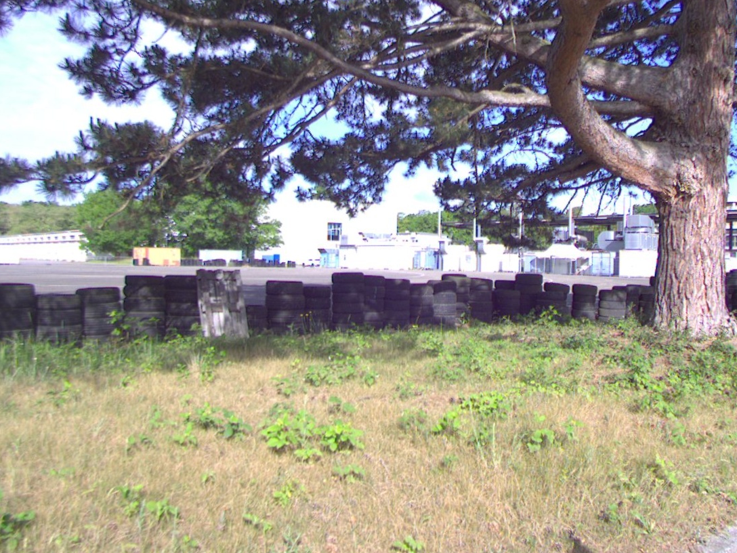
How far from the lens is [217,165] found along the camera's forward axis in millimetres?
8946

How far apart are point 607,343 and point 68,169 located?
716 centimetres

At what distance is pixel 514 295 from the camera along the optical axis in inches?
606

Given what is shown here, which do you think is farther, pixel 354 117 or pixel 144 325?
pixel 354 117

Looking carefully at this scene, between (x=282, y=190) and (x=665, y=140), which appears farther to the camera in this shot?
(x=282, y=190)

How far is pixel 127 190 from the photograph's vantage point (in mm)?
8112

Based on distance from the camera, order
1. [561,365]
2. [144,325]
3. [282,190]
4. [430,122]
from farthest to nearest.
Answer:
1. [282,190]
2. [430,122]
3. [144,325]
4. [561,365]

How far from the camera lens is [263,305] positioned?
11.7m

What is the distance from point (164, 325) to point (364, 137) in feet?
16.0

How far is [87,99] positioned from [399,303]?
7.36m

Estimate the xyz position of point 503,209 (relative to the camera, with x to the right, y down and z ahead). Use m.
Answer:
(3.50, -1.67, 17.19)

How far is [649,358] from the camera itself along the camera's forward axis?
800 cm

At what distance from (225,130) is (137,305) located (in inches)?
124

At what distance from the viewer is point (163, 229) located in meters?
8.28

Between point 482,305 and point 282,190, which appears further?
point 482,305

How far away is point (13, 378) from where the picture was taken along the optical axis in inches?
261

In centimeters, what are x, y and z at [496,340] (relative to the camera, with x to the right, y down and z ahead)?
(189, 91, 987)

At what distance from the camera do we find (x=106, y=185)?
27.0ft

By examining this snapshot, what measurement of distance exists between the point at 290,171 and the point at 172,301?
2.83 metres

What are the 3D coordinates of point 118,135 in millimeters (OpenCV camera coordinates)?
(-2793, -1515, 7592)

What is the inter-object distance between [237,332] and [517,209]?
27.7 feet

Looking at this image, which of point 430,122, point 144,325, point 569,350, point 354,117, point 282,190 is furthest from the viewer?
point 354,117

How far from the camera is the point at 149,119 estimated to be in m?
8.93
